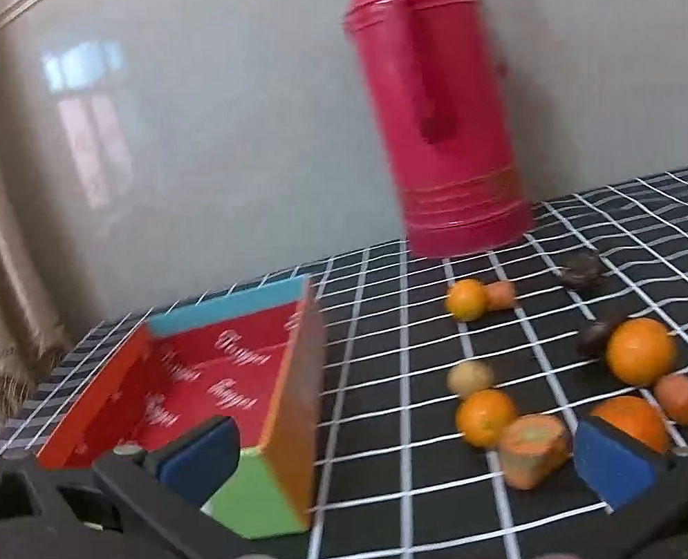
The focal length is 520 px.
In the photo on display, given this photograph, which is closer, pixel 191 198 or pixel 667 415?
pixel 667 415

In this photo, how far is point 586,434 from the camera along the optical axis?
0.375 feet

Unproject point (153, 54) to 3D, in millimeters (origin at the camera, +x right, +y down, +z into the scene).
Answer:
(-276, -314, 642)

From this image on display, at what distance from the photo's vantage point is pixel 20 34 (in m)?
0.65

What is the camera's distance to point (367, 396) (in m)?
0.35

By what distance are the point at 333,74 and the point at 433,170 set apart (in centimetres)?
21.8

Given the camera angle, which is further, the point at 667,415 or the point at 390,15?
the point at 390,15

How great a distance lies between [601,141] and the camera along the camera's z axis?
0.61 meters

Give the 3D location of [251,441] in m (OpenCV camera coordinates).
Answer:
(-0.064, 0.107, 0.329)

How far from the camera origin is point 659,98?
0.58 metres

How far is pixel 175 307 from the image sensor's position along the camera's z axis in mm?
697

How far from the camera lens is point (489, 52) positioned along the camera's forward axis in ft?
1.63

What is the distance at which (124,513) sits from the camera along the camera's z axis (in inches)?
3.04

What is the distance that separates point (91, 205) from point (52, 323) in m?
0.19

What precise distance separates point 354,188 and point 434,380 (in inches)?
15.29

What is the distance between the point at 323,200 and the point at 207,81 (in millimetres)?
233
